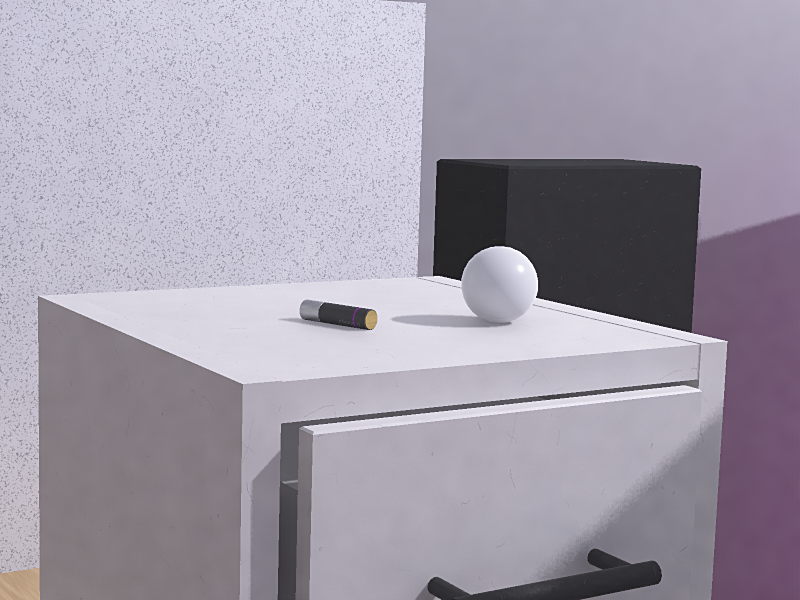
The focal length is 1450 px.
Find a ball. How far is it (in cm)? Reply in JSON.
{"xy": [499, 284], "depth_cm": 73.2}
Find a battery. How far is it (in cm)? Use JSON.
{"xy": [338, 314], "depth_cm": 72.5}
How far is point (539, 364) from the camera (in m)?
0.656
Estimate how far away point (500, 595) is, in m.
0.605
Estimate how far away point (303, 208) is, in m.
1.521
